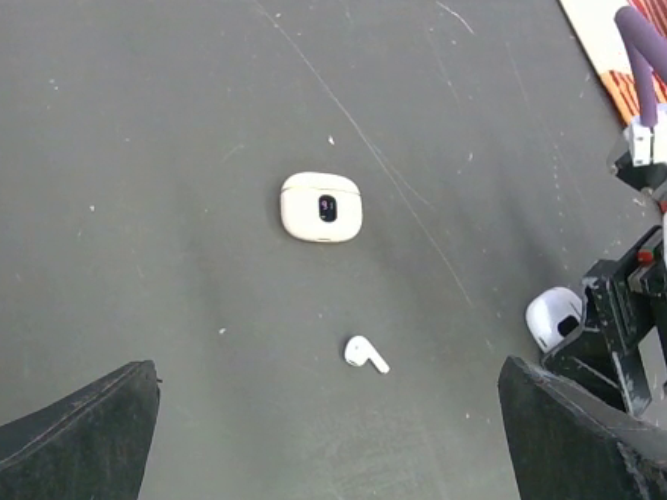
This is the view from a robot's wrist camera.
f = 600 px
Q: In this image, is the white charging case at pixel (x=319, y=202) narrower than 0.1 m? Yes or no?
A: yes
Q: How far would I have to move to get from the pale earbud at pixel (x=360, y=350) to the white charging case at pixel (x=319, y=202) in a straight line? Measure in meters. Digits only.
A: 0.096
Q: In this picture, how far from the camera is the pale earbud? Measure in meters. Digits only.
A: 0.374
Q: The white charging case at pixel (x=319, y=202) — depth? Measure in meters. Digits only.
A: 0.376
